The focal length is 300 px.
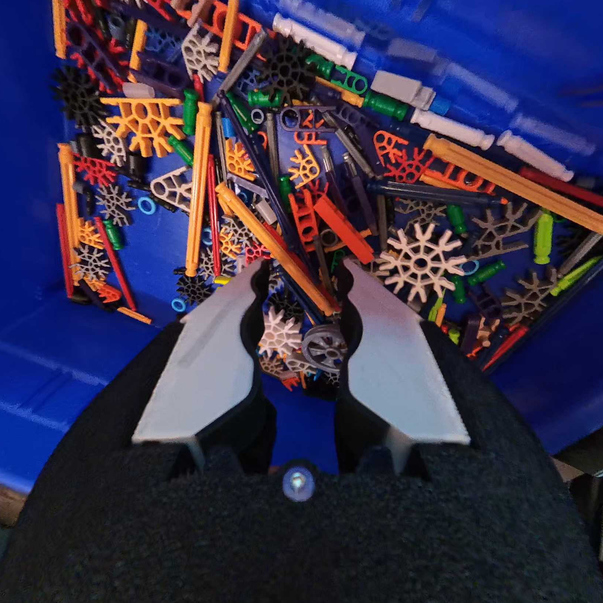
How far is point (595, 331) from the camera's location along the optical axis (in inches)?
5.13

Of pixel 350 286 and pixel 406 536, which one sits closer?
pixel 406 536

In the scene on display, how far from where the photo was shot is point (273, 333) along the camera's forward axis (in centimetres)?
17.9

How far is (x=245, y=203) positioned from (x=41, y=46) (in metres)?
0.10

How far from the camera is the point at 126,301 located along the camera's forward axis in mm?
200

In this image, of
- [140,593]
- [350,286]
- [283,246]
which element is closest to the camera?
[140,593]

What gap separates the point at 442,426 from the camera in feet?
0.21

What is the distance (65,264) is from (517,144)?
24.0 cm

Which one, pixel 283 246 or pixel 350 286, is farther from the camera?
pixel 283 246

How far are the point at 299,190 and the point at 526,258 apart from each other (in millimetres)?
114

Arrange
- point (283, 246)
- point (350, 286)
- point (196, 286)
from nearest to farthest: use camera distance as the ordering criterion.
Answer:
point (350, 286) < point (283, 246) < point (196, 286)

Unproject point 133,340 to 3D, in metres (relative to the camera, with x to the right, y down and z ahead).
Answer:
(-0.110, 0.025, 0.196)

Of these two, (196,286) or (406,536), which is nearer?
(406,536)

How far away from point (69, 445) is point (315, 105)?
0.13 meters

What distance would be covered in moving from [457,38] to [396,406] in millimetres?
90

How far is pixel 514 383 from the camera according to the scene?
0.16m

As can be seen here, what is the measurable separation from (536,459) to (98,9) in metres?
0.20

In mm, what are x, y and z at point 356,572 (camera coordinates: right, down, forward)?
(8, 38, 43)

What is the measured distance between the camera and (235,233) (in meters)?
0.15

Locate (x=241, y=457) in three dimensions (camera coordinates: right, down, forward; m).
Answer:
(-0.033, 0.084, 0.163)

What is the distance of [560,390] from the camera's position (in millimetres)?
135

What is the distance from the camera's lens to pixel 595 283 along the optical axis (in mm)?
138

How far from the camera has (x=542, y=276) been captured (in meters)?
0.14
